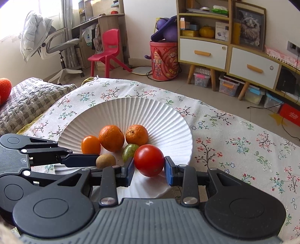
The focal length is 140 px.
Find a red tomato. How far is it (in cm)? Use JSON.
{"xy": [149, 159], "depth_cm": 13.2}
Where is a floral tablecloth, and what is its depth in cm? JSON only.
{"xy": [234, 146], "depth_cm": 21.9}
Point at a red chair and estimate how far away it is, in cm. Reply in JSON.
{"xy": [108, 51], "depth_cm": 126.7}
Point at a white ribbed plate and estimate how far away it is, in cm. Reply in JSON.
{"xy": [140, 111], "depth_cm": 25.8}
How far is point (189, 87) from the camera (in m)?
1.07
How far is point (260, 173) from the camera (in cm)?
17.1
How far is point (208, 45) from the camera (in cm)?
78.1
